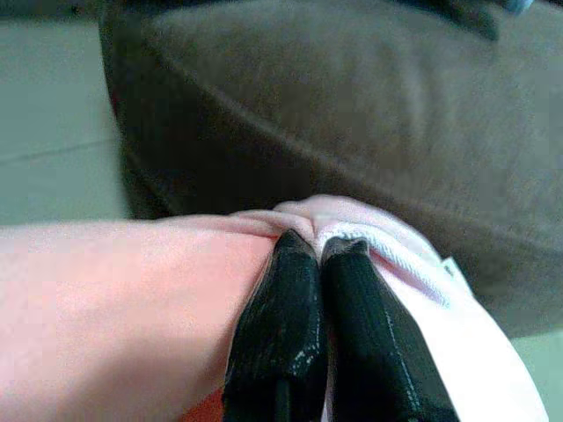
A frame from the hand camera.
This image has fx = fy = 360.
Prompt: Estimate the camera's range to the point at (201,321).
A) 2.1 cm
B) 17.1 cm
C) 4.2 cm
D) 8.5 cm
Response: D)

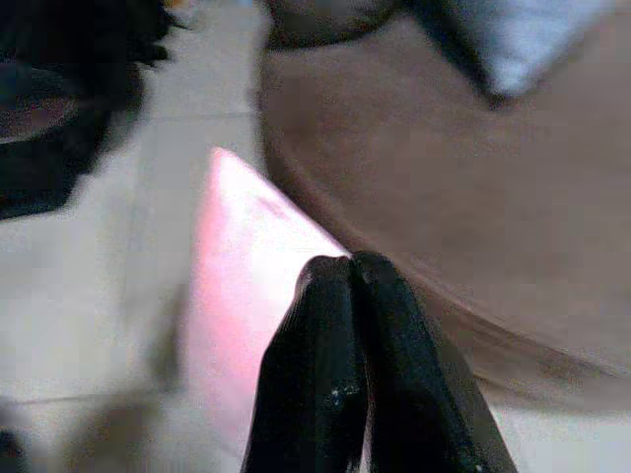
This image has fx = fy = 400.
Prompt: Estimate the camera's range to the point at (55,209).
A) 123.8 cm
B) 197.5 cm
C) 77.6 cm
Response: C)

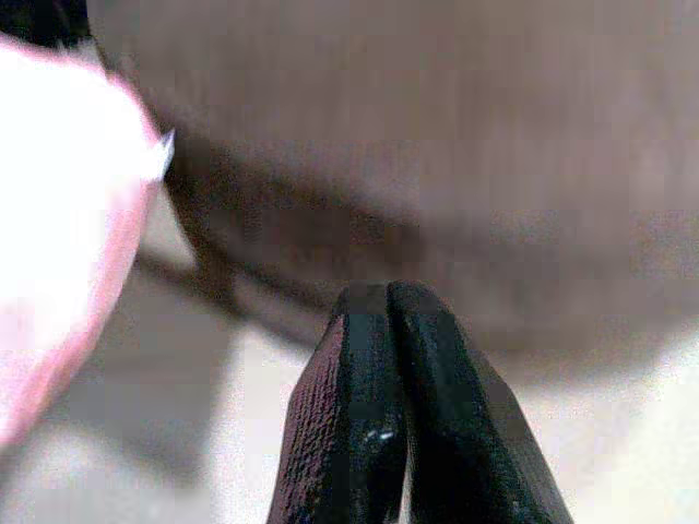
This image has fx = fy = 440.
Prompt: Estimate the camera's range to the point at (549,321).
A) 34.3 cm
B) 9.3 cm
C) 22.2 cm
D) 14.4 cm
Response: A)

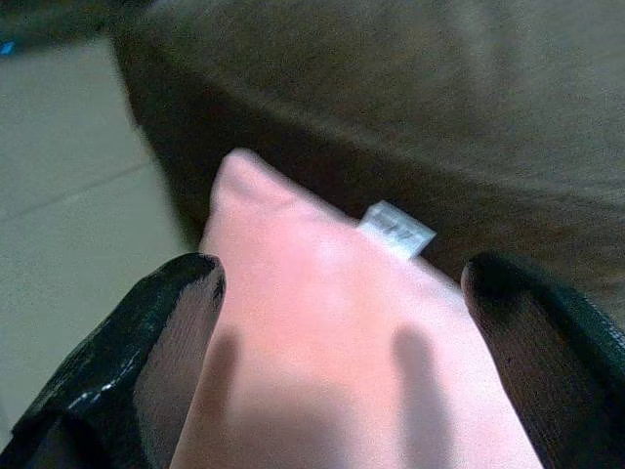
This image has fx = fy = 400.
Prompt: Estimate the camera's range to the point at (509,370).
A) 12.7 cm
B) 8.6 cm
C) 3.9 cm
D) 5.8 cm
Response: B)

